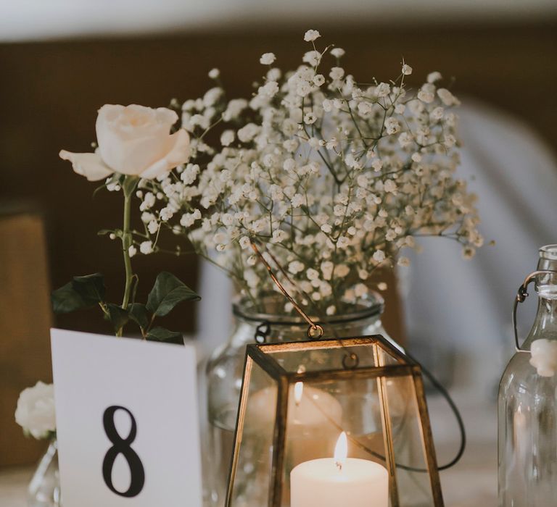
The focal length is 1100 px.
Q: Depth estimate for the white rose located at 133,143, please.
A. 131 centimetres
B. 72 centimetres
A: B
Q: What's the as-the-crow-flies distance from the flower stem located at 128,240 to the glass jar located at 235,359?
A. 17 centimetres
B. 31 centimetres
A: A
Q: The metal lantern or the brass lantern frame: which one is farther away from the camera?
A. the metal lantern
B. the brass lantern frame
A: A
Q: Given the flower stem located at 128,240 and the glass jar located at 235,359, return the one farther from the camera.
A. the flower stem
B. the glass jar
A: B
